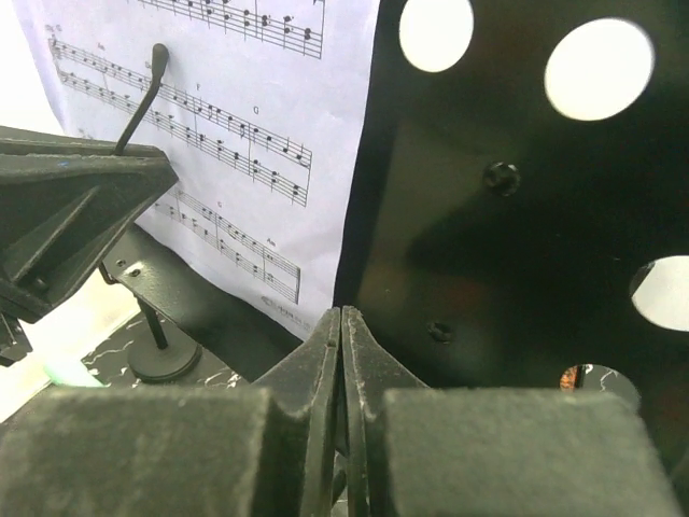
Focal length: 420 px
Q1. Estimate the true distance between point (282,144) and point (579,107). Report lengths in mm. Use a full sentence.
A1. The vector from point (282,144) to point (579,107) has a length of 92 millimeters.

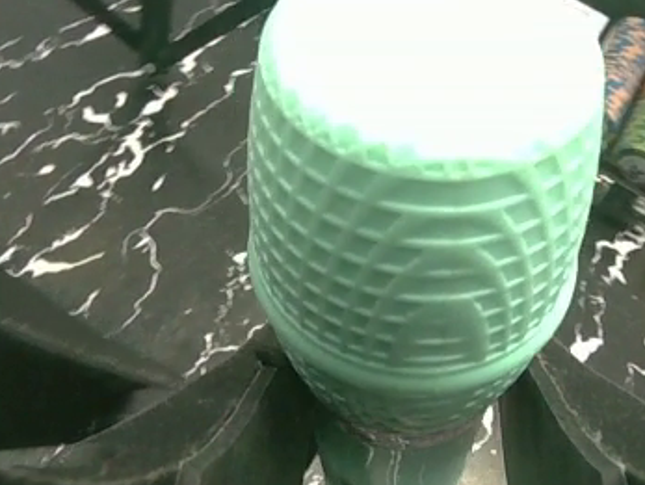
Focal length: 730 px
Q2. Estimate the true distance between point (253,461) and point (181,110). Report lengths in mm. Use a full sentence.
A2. The vector from point (253,461) to point (181,110) has a length of 408 millimeters.

